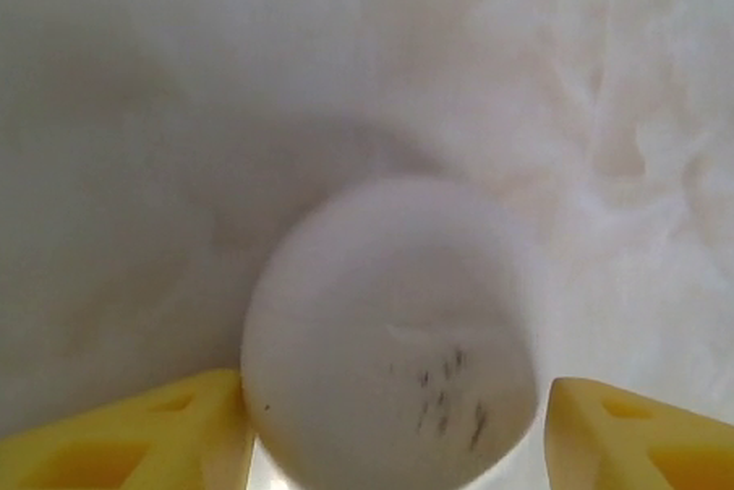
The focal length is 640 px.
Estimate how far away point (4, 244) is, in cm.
7.8
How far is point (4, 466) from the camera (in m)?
0.063
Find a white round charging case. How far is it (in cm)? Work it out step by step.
Pixel: (391, 348)
Edges: (244, 377), (533, 317)
Size in pixels = √((533 − 244)² + (377 − 317)²) = 295 px
Physical size ≈ 4.1 cm
Depth = focal length × physical size / size in pixels = 640 × 4.1 / 295 = 8.9 cm
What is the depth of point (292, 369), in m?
0.079
